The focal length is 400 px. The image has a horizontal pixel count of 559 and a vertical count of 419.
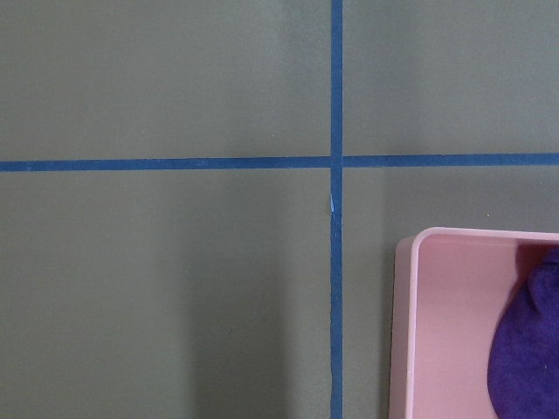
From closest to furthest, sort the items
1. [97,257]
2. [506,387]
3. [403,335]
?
1. [403,335]
2. [506,387]
3. [97,257]

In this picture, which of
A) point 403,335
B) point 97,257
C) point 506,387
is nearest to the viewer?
point 403,335

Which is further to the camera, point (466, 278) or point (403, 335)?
point (466, 278)

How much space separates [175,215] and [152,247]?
36mm

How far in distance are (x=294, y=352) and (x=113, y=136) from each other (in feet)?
0.845

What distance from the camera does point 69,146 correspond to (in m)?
0.381

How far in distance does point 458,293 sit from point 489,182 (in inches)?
3.90

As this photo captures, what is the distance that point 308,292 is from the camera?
0.356 metres

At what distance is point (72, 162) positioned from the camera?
1.247ft

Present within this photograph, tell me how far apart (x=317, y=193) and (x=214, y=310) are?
14.0 cm

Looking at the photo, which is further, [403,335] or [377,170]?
[377,170]

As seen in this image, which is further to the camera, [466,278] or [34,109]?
[34,109]

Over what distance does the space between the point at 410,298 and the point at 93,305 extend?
0.283m

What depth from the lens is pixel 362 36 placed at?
0.359m

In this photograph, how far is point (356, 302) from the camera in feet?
1.155

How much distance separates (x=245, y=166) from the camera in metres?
0.365

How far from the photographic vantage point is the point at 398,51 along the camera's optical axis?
35.5 cm

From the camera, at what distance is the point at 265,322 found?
1.177ft

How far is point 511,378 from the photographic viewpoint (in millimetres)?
321

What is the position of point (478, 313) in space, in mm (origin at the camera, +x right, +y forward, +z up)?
(167, 340, -89)

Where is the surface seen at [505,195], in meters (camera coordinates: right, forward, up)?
(0.191, 0.343, 0.011)

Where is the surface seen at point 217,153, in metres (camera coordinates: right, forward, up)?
(-0.058, 0.368, 0.050)

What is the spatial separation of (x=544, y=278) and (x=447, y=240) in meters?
0.074
